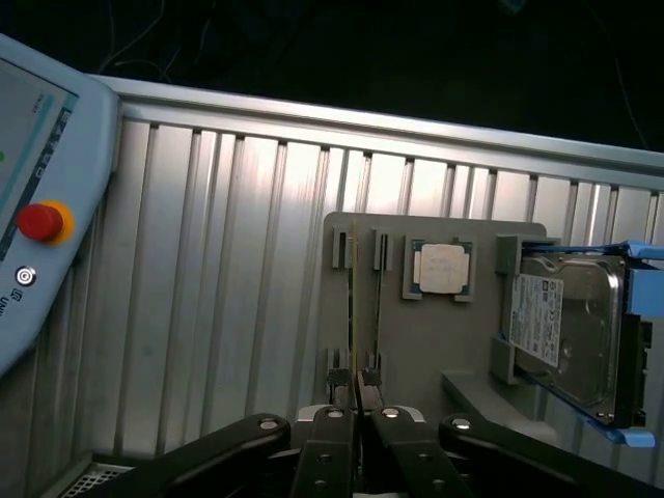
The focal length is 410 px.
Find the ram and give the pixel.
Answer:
[353,301]

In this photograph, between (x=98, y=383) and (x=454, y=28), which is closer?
(x=98, y=383)

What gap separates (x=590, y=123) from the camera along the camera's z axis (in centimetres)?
121.9

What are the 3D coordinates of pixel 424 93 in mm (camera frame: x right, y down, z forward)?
(275, -468, 1189)

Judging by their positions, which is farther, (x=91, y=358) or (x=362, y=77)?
(x=362, y=77)

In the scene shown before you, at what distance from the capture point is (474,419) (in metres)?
0.103

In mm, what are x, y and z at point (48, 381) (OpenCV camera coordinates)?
(-265, 119, 379)

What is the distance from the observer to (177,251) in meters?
0.379

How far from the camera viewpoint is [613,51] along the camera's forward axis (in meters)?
1.225

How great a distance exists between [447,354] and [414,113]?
3.165 ft

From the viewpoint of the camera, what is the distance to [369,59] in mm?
1179

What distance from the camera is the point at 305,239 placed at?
38.2cm

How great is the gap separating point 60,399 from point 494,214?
44.4 centimetres

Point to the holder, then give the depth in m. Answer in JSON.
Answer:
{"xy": [436, 352], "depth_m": 0.378}

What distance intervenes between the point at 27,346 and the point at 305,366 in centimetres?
24.0

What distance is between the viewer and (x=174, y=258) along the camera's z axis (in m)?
0.379

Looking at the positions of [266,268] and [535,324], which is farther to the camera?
[266,268]

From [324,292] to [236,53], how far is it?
1.045 metres

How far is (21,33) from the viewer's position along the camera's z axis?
1201mm

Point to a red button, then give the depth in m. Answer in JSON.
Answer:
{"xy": [39, 221], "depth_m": 0.318}
